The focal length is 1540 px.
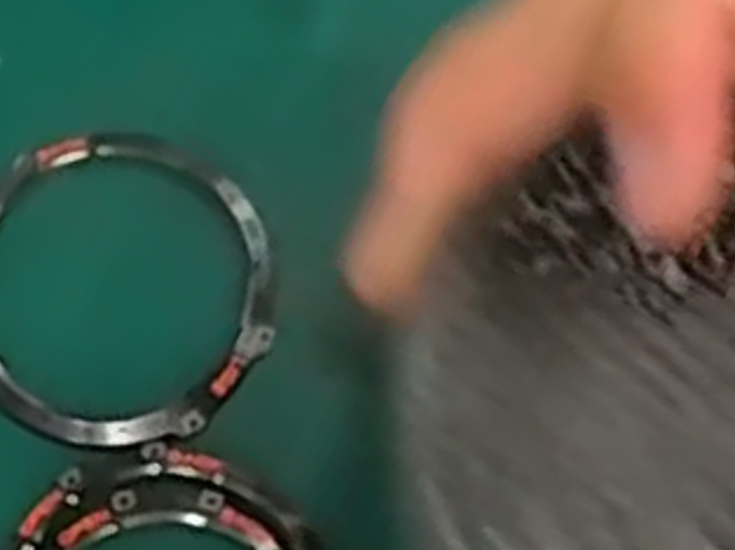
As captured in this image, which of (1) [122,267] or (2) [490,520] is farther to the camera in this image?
(1) [122,267]

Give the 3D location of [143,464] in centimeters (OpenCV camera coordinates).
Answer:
(-3.2, 2.7, 21.9)

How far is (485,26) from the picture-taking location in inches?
7.78

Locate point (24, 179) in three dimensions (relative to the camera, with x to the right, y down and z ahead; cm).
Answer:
(-5.2, -1.4, 22.9)

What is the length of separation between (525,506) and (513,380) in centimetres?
1.9

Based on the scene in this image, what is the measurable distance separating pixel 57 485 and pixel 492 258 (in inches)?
2.72

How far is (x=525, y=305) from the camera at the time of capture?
206mm

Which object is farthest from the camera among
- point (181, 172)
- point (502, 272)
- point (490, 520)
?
point (181, 172)

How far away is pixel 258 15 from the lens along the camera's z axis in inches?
9.46

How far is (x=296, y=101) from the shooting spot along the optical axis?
0.774 feet

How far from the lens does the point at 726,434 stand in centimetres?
19.6

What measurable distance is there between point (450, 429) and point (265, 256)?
4.8 cm

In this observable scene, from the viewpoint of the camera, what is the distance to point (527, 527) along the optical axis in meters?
0.18

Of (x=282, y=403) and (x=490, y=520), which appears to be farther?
(x=282, y=403)

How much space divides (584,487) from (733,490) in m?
0.02

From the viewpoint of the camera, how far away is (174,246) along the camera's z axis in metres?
0.23

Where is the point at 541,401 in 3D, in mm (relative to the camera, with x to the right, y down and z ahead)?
(22, 16, 198)

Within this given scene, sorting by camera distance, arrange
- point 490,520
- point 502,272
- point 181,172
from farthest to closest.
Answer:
point 181,172 > point 502,272 > point 490,520

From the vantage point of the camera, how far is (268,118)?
235mm

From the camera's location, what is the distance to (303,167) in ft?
0.76

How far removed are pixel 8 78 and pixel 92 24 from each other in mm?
16

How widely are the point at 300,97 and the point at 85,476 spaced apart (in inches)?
2.59
